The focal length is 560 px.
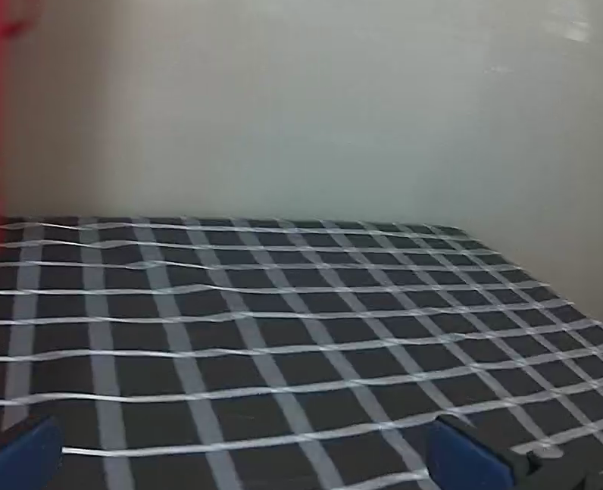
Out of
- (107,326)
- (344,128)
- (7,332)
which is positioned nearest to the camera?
(7,332)

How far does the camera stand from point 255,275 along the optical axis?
1.363 feet

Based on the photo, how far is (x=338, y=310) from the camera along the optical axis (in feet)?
1.267

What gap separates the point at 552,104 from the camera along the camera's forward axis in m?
0.653

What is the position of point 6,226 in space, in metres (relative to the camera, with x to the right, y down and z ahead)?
(-0.239, -0.019, 0.415)

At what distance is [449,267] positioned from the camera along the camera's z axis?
0.512 metres

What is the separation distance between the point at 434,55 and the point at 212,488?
496 millimetres

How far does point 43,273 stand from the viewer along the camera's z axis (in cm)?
35.6

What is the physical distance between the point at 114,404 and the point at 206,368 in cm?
5.9

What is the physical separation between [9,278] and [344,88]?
35.6 cm

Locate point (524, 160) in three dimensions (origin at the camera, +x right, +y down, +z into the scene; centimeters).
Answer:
(28.1, -10.8, 66.5)

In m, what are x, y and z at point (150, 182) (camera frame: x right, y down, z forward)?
(-0.136, -0.057, 0.495)

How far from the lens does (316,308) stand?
0.383 m

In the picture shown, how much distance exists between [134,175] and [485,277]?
335mm

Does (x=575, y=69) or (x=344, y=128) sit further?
(x=575, y=69)

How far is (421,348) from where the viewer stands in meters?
0.359

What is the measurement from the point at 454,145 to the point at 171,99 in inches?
12.46

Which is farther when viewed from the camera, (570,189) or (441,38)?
(570,189)

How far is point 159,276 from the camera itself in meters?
0.384

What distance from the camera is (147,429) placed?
23.8 centimetres

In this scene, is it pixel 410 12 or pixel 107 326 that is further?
pixel 410 12

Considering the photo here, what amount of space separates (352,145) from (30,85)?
1.026 ft

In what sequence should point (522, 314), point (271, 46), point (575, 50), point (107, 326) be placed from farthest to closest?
point (575, 50), point (271, 46), point (522, 314), point (107, 326)
